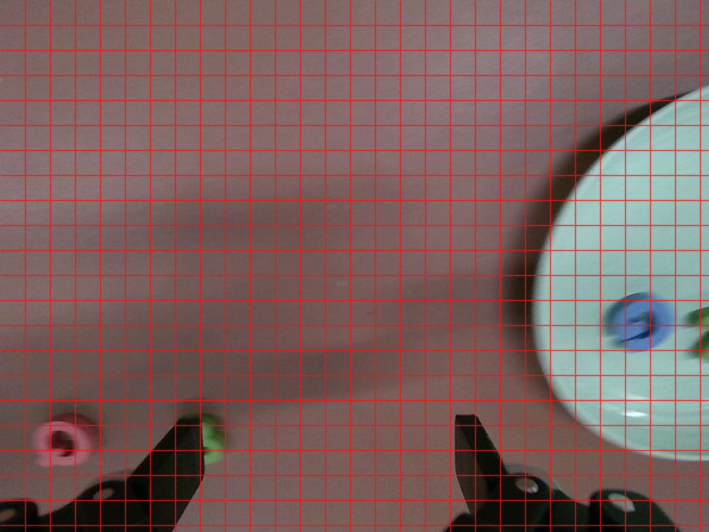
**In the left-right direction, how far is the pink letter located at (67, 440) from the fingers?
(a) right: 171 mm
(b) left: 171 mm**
b

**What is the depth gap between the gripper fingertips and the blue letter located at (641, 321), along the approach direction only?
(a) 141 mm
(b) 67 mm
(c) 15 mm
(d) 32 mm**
b

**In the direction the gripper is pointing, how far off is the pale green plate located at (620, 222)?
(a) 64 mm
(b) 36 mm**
a

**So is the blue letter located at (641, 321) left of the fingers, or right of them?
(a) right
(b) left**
a

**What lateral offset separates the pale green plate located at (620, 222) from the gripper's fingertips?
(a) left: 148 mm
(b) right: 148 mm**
b

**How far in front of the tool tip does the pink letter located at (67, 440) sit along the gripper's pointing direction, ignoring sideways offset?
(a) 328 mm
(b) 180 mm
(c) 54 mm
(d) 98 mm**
d

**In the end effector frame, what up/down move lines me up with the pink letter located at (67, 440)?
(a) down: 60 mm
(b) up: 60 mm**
a

